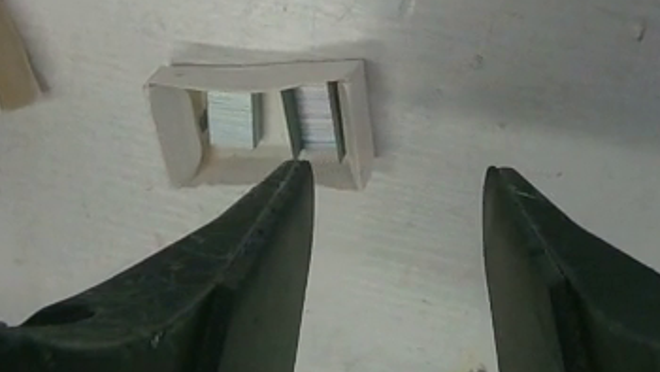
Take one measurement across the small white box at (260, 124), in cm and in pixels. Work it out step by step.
Physical span ≈ 5.5 cm
Edges: (155, 124), (370, 124)
Apparent span = 370 - 155 = 215 px
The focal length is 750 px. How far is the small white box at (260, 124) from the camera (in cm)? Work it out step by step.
Distance = focal length × physical span / apparent span = 750 × 5.5 / 215 = 19.2 cm
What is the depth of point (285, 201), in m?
0.12
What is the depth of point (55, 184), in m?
0.22
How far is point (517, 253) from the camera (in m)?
0.10
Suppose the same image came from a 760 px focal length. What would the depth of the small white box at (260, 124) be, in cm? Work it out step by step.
Distance = focal length × physical span / apparent span = 760 × 5.5 / 215 = 19.4 cm
